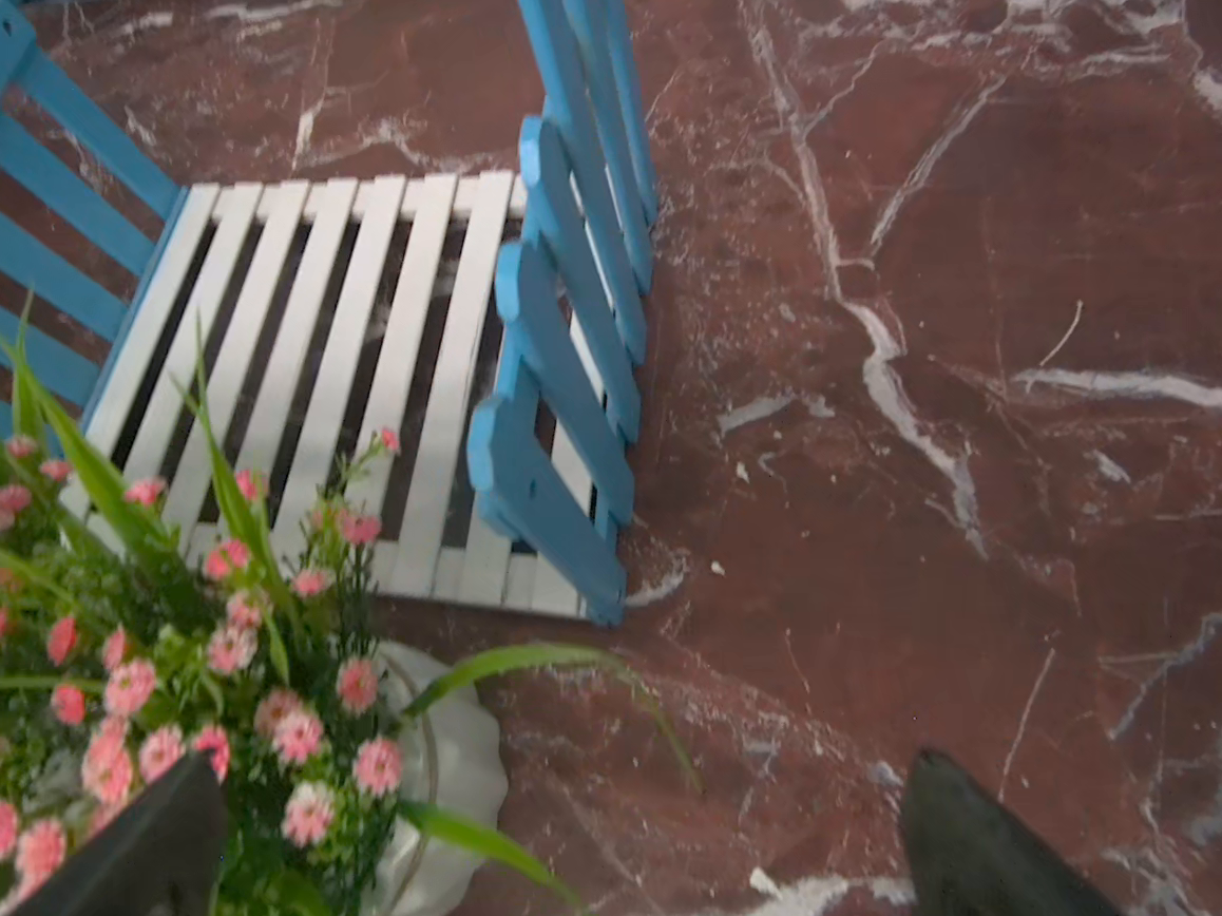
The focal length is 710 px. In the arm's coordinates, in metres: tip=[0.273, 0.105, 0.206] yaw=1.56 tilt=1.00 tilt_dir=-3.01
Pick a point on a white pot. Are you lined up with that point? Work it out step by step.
White pot: at (458, 779)
Spot straight below the gripper: (675, 810)
Gap right in the image ≈ -0.073 m
Gap up in the image ≈ 0.007 m
Image right, in the arm's axes = (cos(yaw), sin(yaw)) = (cos(1.56), sin(1.56)) = (0.011, 1.000)
Image up, in the arm's axes = (-sin(yaw), cos(yaw)) = (-1.000, 0.011)
Move = gap right · image right + gap up · image up = -0.073 · (0.011, 1.000) + 0.007 · (-1.000, 0.011) = (-0.008, -0.073) m
New position = tip + move = (0.273, 0.105) + (-0.008, -0.073) = (0.265, 0.032) m
Distance to move = √((-0.008)² + (-0.073)²) = 0.073 m
Lined up (within 0.02 m)? 0.073 ≥ 0.02, so no
